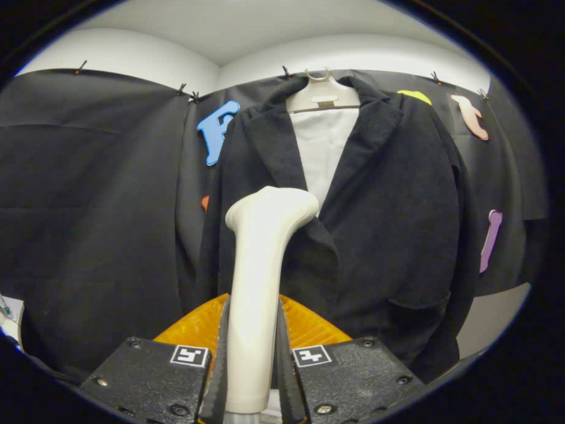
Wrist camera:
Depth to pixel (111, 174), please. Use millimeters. ~539 millimeters
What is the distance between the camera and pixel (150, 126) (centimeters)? ~68.1 centimeters
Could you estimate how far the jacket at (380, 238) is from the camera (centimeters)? ~21.6 centimeters
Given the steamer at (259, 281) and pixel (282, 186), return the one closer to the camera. The steamer at (259, 281)
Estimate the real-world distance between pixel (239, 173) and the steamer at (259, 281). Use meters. ~0.211 meters
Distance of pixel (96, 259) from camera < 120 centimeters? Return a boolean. True
